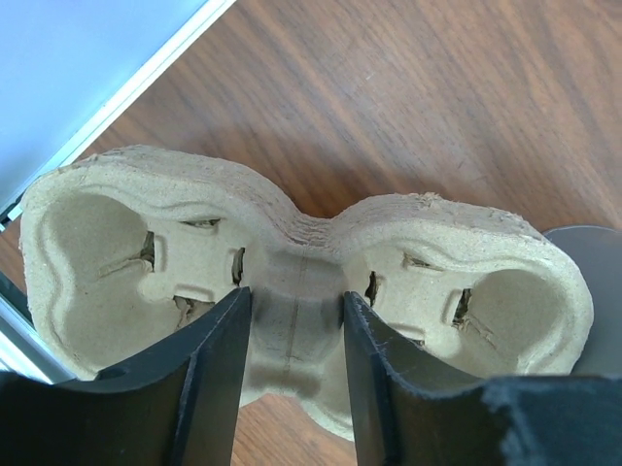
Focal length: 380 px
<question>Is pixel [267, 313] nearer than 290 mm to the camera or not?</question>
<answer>yes</answer>
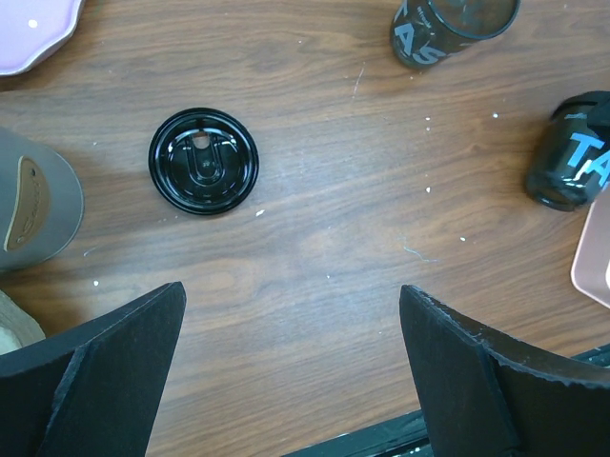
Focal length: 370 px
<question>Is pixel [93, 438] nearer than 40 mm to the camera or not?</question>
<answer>no</answer>
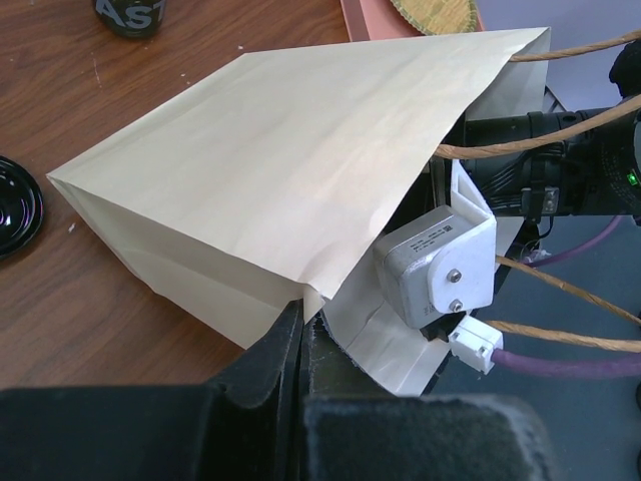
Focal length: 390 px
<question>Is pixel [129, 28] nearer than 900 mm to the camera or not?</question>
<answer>yes</answer>
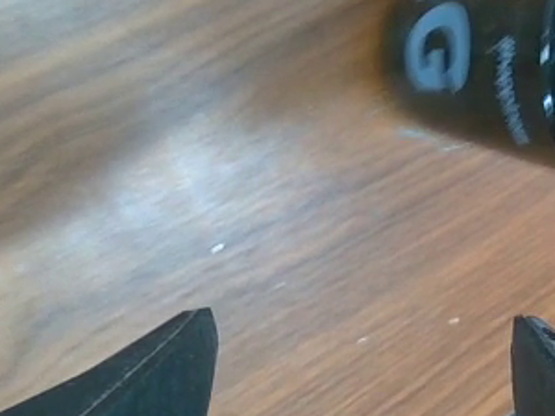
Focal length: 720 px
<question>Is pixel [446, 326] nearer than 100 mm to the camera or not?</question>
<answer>no</answer>
